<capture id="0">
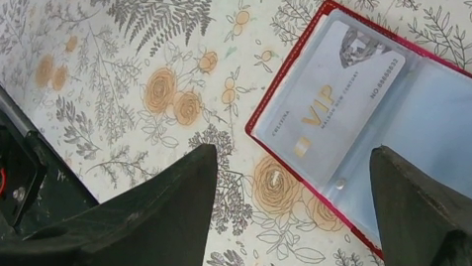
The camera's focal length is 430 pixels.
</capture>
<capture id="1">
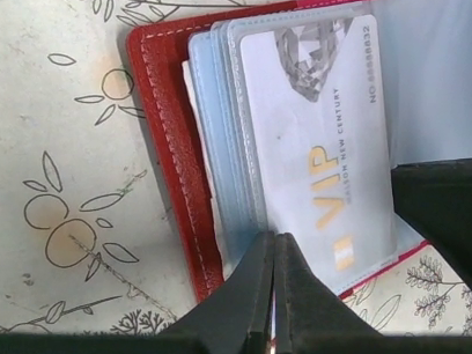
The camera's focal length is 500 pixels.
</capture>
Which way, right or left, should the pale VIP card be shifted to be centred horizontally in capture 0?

left

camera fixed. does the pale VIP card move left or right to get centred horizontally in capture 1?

left

